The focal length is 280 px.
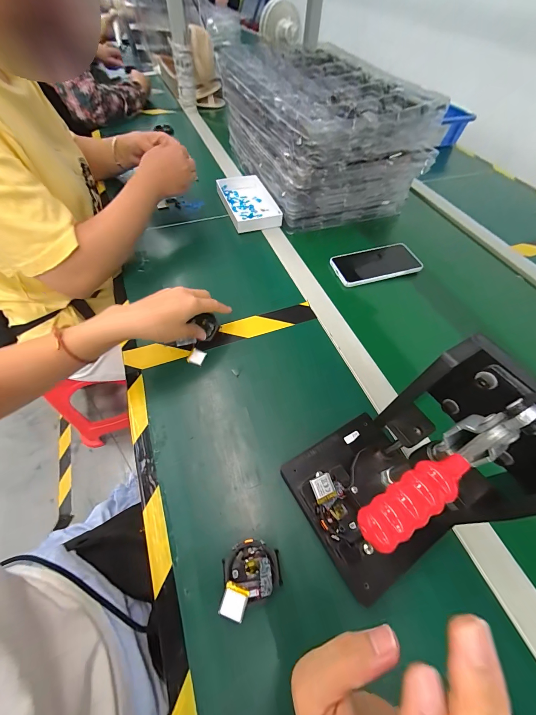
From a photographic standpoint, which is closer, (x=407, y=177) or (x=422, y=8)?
(x=407, y=177)

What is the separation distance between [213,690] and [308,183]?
675 mm

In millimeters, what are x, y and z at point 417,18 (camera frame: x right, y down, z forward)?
(591, -1338, 1087)

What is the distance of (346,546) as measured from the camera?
257 mm

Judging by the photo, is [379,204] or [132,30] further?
[132,30]

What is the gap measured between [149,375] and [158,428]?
3.23 inches

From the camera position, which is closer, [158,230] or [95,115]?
[158,230]

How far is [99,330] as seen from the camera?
1.010ft

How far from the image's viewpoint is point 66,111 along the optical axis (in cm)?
77.9

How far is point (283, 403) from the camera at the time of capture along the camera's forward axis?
1.206 ft

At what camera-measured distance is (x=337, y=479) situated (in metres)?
0.289

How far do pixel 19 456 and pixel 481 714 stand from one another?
1353 millimetres

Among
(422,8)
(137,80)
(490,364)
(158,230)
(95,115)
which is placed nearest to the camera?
(490,364)

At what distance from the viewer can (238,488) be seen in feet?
1.012

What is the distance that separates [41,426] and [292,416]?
3.743 feet

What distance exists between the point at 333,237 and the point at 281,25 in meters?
2.218

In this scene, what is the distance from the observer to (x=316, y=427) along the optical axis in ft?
1.150

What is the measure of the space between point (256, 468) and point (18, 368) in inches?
11.07

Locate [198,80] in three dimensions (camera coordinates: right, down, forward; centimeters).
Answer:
(-23.5, -93.1, 92.6)

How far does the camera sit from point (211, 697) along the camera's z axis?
0.226m

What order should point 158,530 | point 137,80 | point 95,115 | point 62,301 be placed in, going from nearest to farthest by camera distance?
point 158,530 < point 62,301 < point 95,115 < point 137,80

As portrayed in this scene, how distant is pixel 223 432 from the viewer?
342 mm

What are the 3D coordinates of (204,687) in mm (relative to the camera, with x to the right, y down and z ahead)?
(-53, 272, 228)
